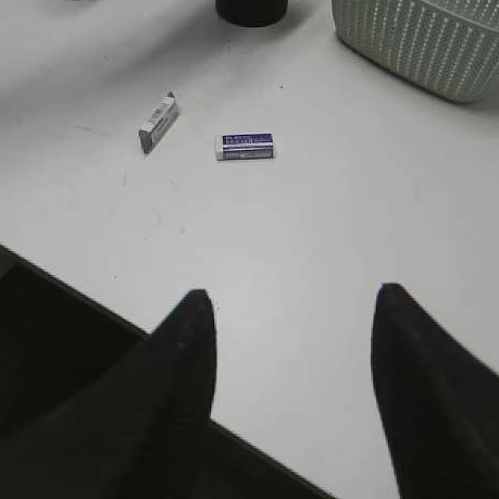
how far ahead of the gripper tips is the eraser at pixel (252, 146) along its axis 32.5 cm
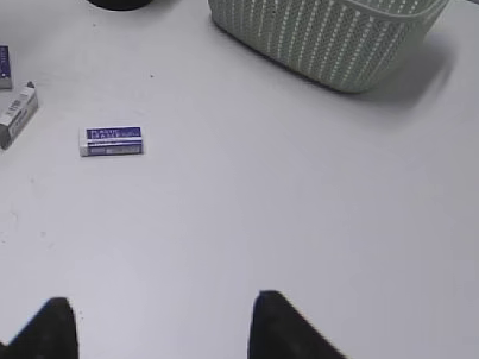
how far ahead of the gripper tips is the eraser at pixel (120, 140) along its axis 32.5 cm
